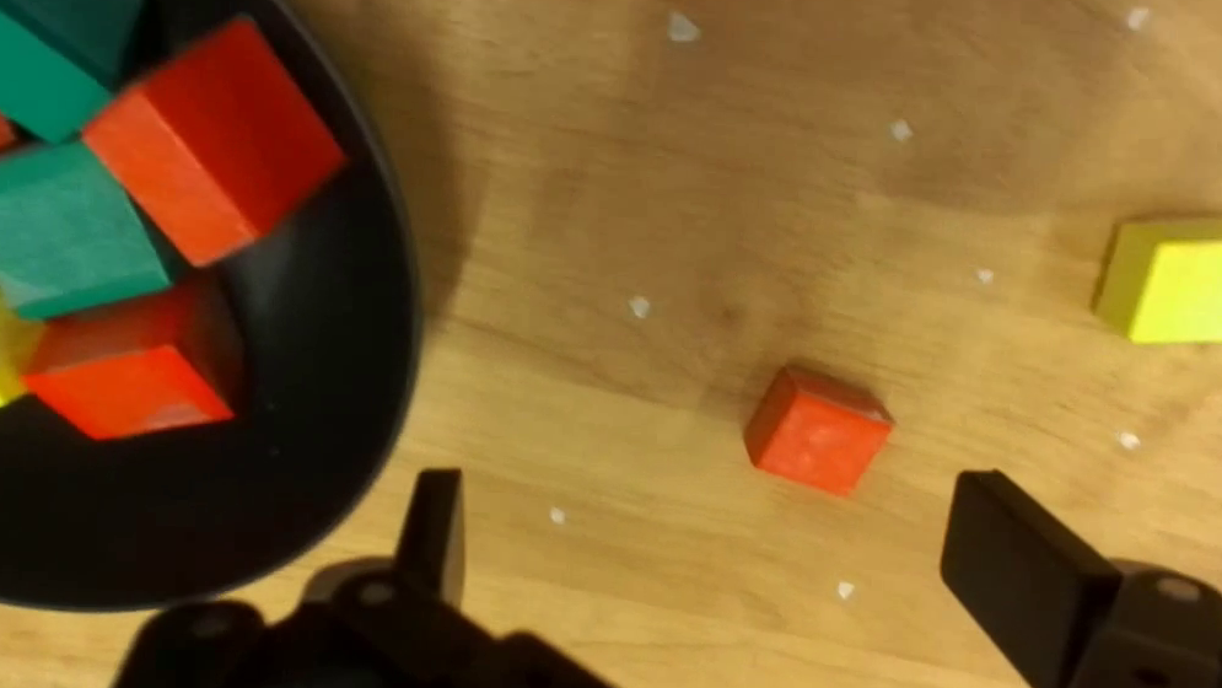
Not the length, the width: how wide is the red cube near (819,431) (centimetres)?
3.7 cm.

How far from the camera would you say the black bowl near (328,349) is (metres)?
0.236 m.

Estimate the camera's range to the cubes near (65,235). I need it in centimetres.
20.8 cm.

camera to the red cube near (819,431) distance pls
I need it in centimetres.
25.8 cm.

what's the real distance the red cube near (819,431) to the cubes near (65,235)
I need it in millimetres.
200 mm.

